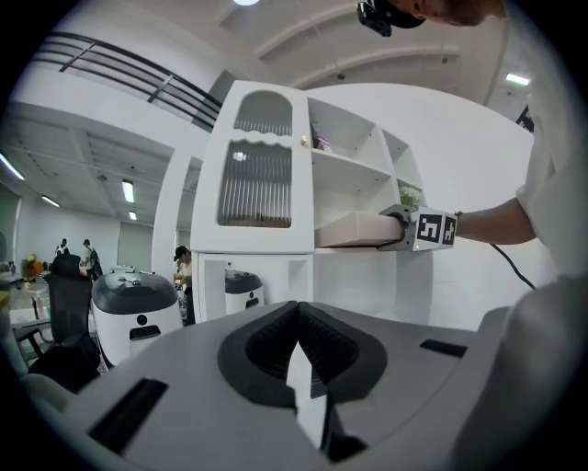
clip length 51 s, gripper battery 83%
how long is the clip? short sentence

The clip is 51 s long.

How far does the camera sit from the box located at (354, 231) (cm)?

About 28 cm.

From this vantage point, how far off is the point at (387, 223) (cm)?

About 30 cm.

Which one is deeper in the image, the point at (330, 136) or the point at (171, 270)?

The point at (171, 270).

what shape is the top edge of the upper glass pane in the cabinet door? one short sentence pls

The top edge of the upper pane is a rounded arch.

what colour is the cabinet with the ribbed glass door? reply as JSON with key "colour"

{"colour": "white"}

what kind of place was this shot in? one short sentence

It's a large indoor space that looks like an open office or lab.

